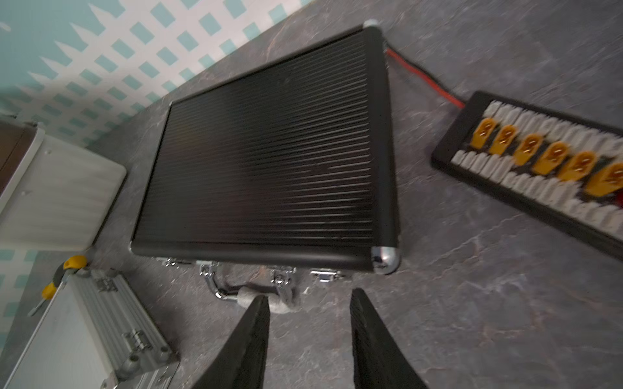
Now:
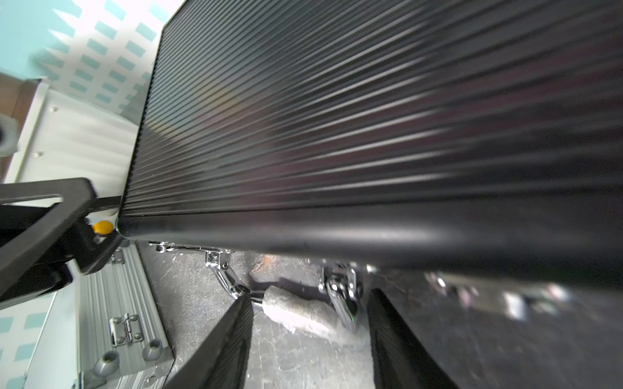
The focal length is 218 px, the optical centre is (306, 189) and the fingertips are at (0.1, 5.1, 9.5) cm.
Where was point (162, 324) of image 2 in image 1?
[163, 337]
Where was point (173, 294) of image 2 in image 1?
[174, 310]
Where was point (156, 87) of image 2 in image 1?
[165, 147]
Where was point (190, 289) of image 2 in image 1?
[193, 303]
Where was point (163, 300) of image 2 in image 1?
[161, 318]
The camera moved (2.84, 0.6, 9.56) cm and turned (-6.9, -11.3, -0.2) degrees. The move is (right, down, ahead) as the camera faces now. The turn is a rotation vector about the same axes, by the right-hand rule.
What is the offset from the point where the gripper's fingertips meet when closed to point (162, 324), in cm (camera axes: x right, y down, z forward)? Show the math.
Same point in image 1: (163, 337)
Lens distortion: small
Without the rotation = (163, 337) rotated by (6.9, 11.3, 0.2) degrees = (225, 289)
Shift in x = 225 - 162 = 63 px
Pixels from centre = 225 - 306 = -81 px
Depth = (focal length · move right - pixels from centre · move ahead) / shift = (218 · 2.84 - (-81) · 9.56) / 63 = (619.12 - (-774.36)) / 63 = 1393.48 / 63 = 22.1 cm
Right of the camera ≈ -14.6 cm
Down from the camera ≈ 12.8 cm
Offset = (right, down, depth) - fingertips = (-14.6, 12.8, 22.1) - (0.1, 5.1, 9.5) = (-14.7, 7.7, 12.6) cm
Would closing now pinch that exact spot? no
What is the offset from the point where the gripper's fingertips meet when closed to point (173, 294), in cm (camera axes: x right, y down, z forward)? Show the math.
Same point in image 1: (174, 310)
Lens distortion: small
Without the rotation = (174, 310) rotated by (6.9, 11.3, 0.2) degrees = (232, 269)
Shift in x = 232 - 173 = 59 px
Pixels from centre = 232 - 306 = -74 px
Depth = (focal length · move right - pixels from centre · move ahead) / shift = (218 · 2.84 - (-74) · 9.56) / 59 = (619.12 - (-707.44)) / 59 = 1326.56 / 59 = 22.5 cm
Right of the camera ≈ -13.8 cm
Down from the camera ≈ 10.2 cm
Offset = (right, down, depth) - fingertips = (-13.8, 10.2, 22.5) - (0.1, 5.1, 9.5) = (-13.9, 5.1, 13.0) cm
Would closing now pinch that exact spot? no
